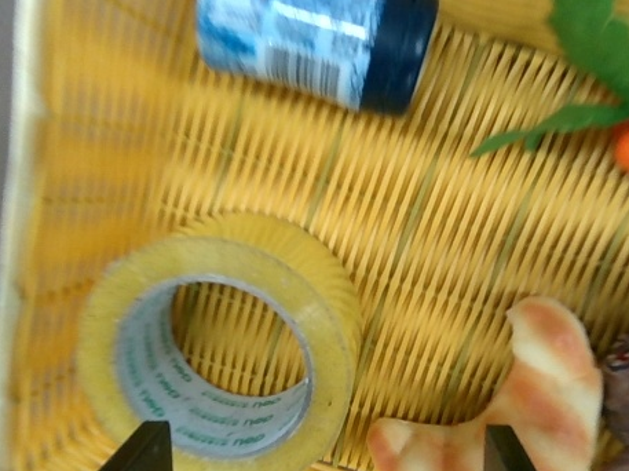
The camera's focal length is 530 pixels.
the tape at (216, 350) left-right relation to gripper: Left
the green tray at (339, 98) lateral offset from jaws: No green tray in view
